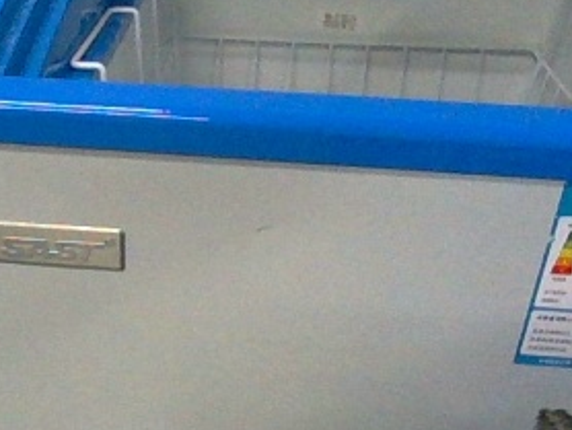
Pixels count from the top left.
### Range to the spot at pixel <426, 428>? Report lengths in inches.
18.2 inches

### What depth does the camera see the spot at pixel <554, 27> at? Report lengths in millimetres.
868 millimetres

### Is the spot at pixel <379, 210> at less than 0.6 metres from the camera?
yes

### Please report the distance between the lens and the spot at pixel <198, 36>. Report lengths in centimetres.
87.6 centimetres

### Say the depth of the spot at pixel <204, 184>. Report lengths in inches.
15.4 inches

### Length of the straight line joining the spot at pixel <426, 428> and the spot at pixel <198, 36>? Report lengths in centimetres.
54.2 centimetres

